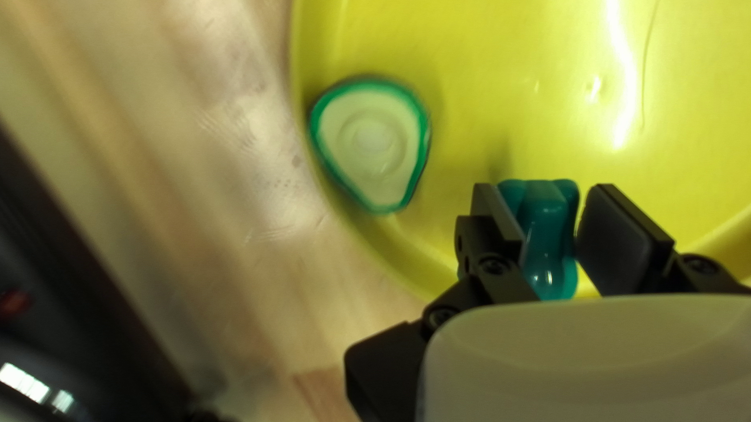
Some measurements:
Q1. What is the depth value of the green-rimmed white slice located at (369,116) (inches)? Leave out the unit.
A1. 6.5

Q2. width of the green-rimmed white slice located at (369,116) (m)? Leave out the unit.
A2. 0.053

